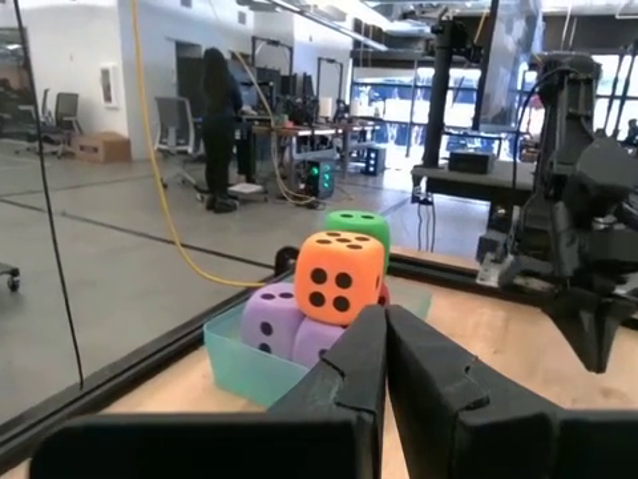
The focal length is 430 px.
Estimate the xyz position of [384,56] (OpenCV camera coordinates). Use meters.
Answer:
(0.828, -2.285, 5.346)

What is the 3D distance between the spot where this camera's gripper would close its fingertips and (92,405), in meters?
0.417

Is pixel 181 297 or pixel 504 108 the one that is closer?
pixel 504 108

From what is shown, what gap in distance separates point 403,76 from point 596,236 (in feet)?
17.248

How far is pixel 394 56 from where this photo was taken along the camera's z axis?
5.291 metres

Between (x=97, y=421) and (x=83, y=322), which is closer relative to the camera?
(x=97, y=421)

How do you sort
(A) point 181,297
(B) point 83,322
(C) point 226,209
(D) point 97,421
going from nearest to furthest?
(D) point 97,421
(B) point 83,322
(A) point 181,297
(C) point 226,209

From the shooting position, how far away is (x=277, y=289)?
0.491m

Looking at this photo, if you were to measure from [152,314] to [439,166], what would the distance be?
5.665ft

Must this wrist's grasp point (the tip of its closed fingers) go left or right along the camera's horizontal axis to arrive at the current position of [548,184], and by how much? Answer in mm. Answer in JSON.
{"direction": "right", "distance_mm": 277}

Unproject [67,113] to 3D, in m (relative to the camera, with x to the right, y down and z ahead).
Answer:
(-3.428, -1.715, 6.049)

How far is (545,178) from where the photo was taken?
538 millimetres

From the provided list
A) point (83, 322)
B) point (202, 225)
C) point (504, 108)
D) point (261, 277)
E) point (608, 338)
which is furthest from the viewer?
point (202, 225)

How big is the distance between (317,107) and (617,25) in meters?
3.414

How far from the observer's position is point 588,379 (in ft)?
1.675

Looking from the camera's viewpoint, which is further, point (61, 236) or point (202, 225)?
point (202, 225)

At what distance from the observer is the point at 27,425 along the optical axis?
1.275 feet

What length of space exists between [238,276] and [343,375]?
9.224 feet

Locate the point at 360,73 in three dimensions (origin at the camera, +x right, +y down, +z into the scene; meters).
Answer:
(0.531, -2.076, 5.385)

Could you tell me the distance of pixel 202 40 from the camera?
219.46 inches

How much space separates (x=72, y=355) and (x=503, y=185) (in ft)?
6.109

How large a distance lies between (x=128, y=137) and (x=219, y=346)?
626.4 centimetres

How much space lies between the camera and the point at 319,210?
4.540 metres

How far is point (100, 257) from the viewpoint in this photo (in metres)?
3.008

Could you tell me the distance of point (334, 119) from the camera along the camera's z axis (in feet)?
17.198

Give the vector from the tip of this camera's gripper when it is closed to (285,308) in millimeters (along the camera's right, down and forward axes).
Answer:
(-52, 52, 348)

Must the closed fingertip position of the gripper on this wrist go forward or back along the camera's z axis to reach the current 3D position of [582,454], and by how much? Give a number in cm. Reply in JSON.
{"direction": "back", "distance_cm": 7.4}
